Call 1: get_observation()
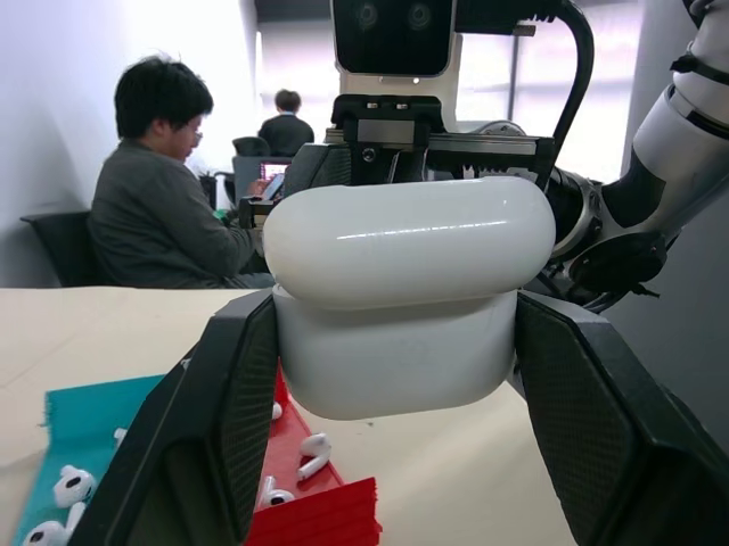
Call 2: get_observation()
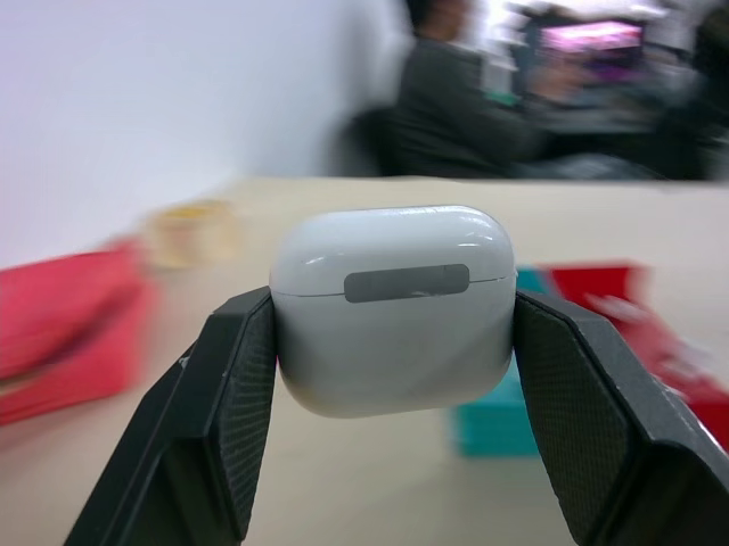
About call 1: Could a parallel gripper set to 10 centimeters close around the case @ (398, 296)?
Yes.
